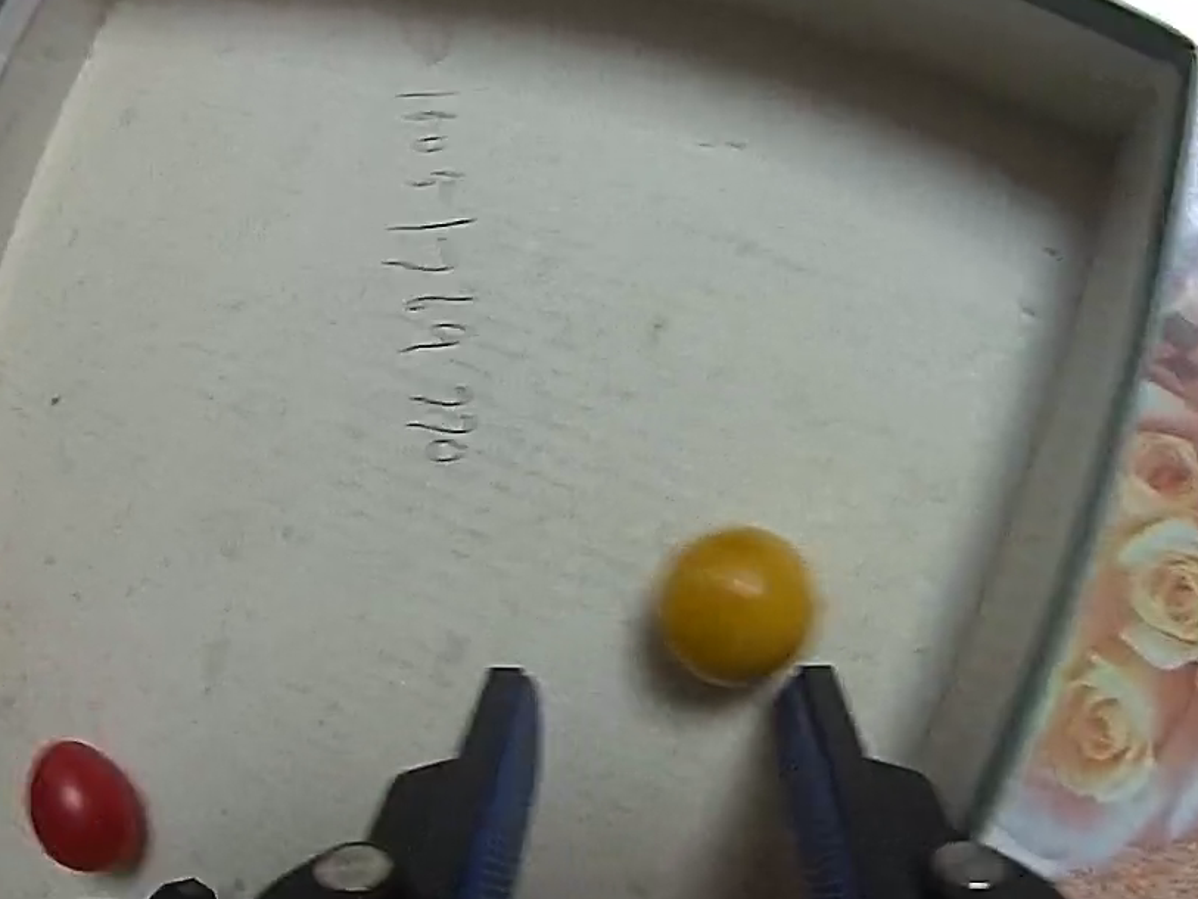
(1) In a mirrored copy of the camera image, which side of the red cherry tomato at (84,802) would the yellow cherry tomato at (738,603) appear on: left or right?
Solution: Left.
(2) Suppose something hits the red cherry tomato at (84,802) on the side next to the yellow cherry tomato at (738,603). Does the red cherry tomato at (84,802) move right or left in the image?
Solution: Left.
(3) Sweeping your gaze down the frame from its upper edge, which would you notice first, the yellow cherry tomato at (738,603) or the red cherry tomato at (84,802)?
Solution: The yellow cherry tomato.
